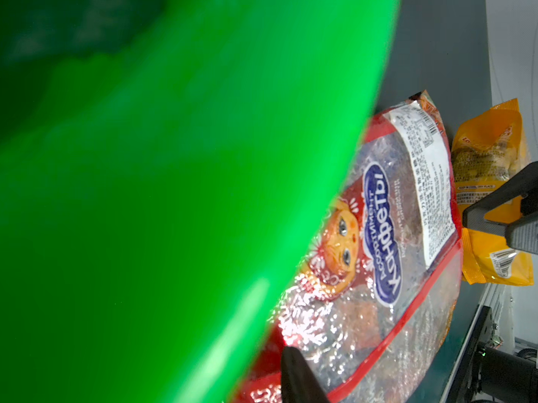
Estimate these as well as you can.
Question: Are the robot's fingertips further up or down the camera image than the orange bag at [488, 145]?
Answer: In the camera image, the robot's fingertips appear further down.

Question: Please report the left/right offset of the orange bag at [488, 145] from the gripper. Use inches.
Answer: Approximately 10.0 inches right.

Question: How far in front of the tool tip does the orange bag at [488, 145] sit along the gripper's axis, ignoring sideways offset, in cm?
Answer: I'd say 20.9 centimetres.

